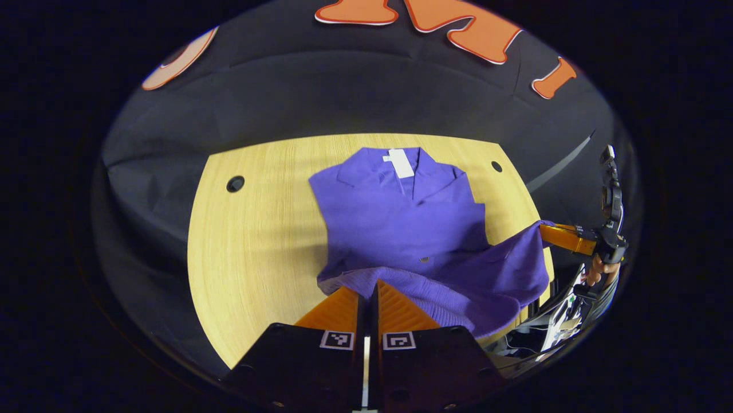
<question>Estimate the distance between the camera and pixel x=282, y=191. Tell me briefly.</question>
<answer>Maybe 16.3 inches.</answer>
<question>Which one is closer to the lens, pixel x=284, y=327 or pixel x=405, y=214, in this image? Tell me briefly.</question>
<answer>Looks like pixel x=284, y=327.</answer>
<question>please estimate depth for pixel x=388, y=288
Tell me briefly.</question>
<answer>Looks like 5.1 inches.</answer>
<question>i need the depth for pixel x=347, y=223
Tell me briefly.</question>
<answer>Somewhere near 15.3 inches.</answer>
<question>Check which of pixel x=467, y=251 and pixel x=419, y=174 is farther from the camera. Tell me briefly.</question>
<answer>Pixel x=419, y=174, by depth.</answer>
